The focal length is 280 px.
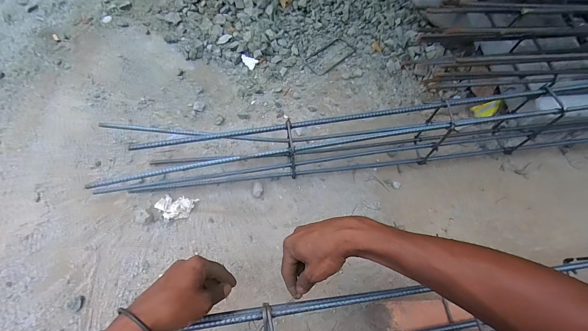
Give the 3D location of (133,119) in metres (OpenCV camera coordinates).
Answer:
(-0.377, -0.109, 0.658)

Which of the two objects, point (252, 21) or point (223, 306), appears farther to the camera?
point (252, 21)

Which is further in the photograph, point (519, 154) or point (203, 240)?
point (519, 154)

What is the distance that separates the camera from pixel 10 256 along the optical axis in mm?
496

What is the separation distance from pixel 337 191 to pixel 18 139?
71.6 cm

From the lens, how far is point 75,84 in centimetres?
69.4

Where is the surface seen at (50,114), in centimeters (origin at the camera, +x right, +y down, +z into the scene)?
(-56.4, -11.8, 64.9)

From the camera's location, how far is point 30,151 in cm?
60.3

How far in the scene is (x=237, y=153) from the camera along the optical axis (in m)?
0.637

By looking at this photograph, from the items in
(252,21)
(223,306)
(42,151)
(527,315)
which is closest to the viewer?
(527,315)

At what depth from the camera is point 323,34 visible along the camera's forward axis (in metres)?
0.826

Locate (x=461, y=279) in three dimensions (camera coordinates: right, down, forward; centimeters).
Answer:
(14.7, 10.0, 24.5)

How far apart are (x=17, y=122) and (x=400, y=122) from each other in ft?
3.021

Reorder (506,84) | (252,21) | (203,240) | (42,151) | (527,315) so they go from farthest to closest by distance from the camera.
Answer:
1. (252,21)
2. (506,84)
3. (42,151)
4. (203,240)
5. (527,315)

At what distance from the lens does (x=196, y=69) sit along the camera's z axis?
2.425 feet

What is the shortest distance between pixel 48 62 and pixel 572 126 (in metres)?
1.364

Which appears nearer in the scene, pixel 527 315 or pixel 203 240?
pixel 527 315

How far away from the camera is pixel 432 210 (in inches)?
23.38

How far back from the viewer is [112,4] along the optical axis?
0.833m

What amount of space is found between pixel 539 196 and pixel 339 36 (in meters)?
0.642

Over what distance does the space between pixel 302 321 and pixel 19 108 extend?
2.699ft

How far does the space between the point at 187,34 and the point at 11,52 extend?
1.657 ft

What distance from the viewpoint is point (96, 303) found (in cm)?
48.3
